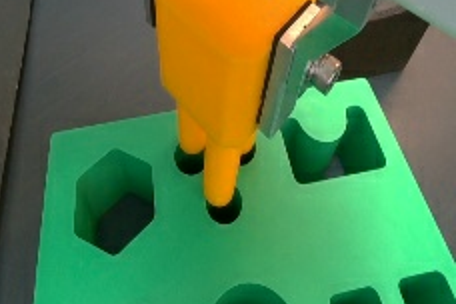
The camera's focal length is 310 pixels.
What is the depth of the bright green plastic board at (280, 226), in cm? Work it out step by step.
Real span ≈ 22.8 cm
Edges: (43, 226), (435, 226)
Span in pixels = 435 − 43 = 392 px
Distance from the camera = focal length × real span ÷ span in pixels = 310 × 22.8 ÷ 392 = 18.0 cm
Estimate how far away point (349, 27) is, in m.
0.092
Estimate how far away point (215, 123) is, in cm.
13.5
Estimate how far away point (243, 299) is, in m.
0.188
